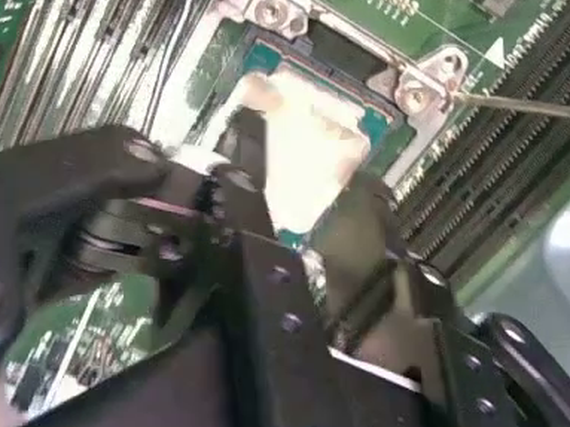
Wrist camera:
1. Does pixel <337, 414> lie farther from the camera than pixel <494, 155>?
No
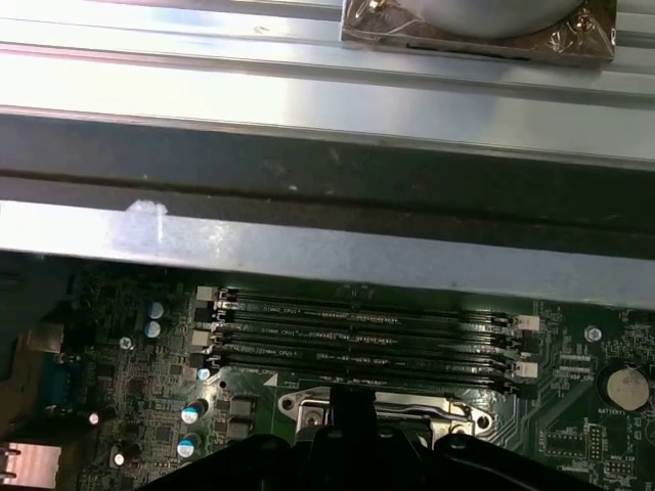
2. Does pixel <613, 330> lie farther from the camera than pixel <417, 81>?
No
